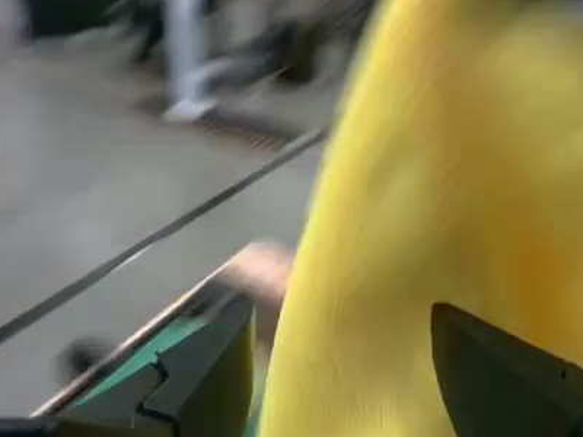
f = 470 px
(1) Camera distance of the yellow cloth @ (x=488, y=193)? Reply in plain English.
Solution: In camera coordinates, the yellow cloth @ (x=488, y=193) has a depth of 0.4 ft.
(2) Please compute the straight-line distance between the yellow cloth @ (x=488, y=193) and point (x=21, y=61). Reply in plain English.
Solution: The 3D distance between the yellow cloth @ (x=488, y=193) and point (x=21, y=61) comes to 17.4 ft.
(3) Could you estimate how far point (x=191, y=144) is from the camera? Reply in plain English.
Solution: Along the camera's viewing axis, point (x=191, y=144) is 10.5 ft out.
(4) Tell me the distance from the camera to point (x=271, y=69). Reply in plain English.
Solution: The scene depth at point (x=271, y=69) is 13.9 ft.
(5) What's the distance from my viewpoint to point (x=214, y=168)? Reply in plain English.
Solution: The image puts point (x=214, y=168) at a depth of 9.6 ft.
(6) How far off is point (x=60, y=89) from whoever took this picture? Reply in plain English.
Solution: Along the camera's viewing axis, point (x=60, y=89) is 12.9 ft out.
